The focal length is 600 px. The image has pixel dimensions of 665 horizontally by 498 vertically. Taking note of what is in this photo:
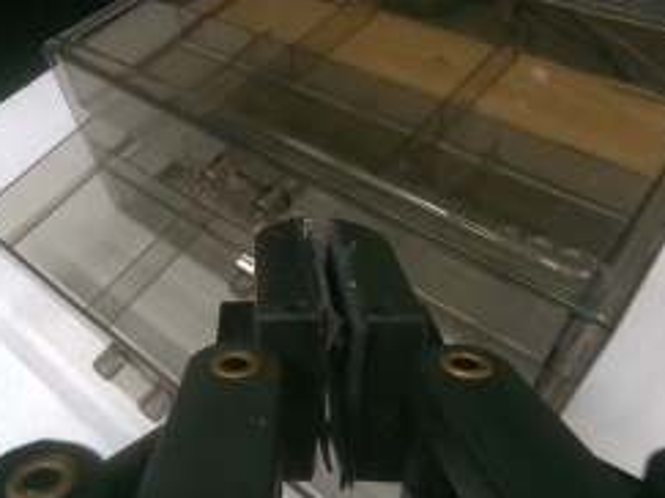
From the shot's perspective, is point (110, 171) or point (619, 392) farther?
point (110, 171)

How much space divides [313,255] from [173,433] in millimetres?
44

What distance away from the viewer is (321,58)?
27.0 cm

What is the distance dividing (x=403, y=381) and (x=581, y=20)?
20.7cm

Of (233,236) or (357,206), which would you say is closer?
(357,206)

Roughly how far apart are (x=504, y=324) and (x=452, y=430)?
0.115 m

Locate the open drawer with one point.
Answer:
[72, 228]

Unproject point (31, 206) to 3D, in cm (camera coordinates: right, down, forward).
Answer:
(-13.8, -1.9, 25.7)

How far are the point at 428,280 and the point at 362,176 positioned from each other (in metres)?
0.037

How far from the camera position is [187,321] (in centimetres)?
27.4

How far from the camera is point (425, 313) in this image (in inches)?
3.10

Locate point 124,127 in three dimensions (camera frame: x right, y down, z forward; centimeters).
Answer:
(-8.9, -5.2, 24.4)

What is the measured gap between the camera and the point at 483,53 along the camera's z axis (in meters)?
0.266

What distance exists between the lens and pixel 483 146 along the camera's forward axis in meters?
0.252

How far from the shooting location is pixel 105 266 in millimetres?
298

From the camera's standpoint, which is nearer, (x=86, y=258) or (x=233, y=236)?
(x=233, y=236)

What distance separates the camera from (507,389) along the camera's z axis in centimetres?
7.0

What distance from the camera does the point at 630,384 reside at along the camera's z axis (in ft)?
0.816
